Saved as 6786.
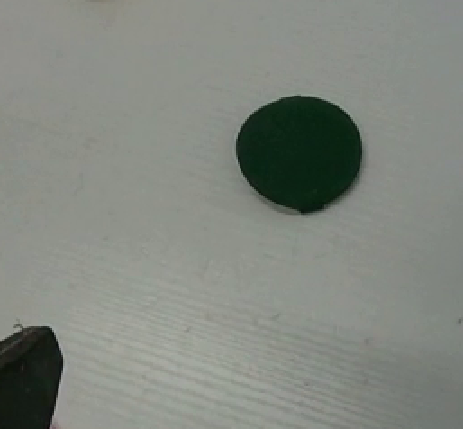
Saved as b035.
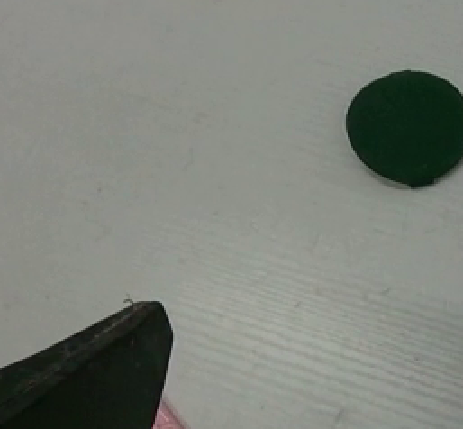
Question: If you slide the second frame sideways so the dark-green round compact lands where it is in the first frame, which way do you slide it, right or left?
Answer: Left.

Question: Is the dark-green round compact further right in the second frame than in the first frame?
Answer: Yes.

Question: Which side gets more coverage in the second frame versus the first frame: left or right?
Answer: Left.

